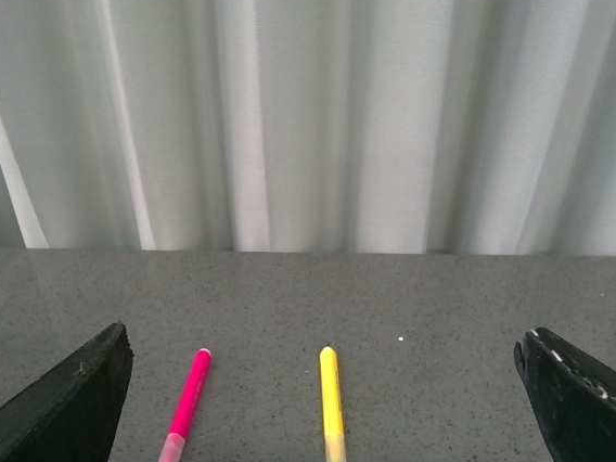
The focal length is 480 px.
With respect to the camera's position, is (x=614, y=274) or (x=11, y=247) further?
(x=11, y=247)

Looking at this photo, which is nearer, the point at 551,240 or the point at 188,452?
the point at 188,452

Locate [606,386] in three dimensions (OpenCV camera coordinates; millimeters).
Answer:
(49, 26, 81)

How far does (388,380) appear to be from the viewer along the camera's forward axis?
1.464ft

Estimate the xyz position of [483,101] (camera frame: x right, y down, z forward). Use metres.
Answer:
(0.210, -0.156, 0.586)

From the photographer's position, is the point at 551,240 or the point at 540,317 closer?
the point at 540,317

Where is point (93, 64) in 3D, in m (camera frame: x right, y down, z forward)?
(-0.259, -0.201, 0.558)

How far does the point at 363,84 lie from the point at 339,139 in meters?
0.078

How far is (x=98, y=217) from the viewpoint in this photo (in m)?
0.673

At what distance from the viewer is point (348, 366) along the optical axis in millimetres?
462

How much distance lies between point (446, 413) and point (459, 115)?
349mm

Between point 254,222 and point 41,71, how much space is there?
1.026 feet

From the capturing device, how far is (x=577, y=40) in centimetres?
50.6

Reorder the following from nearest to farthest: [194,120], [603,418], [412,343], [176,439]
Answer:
[603,418], [176,439], [412,343], [194,120]

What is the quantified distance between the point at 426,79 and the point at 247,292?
1.028 ft

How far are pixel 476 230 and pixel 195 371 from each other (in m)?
0.413

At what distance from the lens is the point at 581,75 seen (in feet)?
1.811

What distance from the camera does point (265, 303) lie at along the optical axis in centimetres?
55.1

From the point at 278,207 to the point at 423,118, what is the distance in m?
0.203

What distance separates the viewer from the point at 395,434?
1.294 ft

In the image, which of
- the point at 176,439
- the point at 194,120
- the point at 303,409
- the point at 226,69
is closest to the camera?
the point at 176,439

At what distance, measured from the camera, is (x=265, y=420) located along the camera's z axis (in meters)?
0.405

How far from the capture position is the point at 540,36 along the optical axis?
515 millimetres
